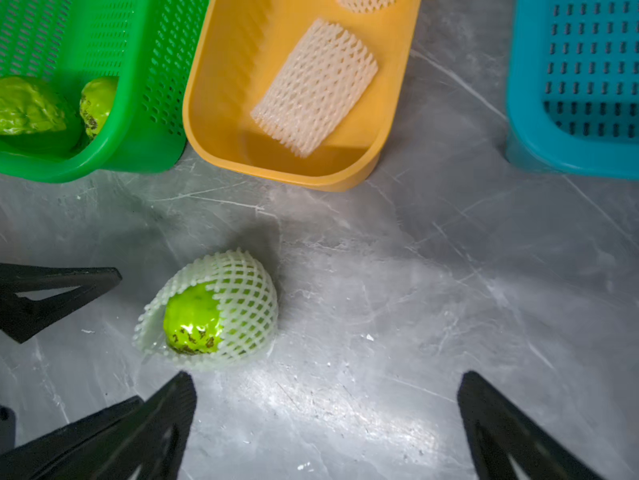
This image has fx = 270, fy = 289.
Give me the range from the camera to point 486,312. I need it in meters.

0.206 m

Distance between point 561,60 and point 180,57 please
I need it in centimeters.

31.0 cm

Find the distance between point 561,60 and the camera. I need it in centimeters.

20.5 cm

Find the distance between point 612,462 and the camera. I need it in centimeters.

18.1 cm

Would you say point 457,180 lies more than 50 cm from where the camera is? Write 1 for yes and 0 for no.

0

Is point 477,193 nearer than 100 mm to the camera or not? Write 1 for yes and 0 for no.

0

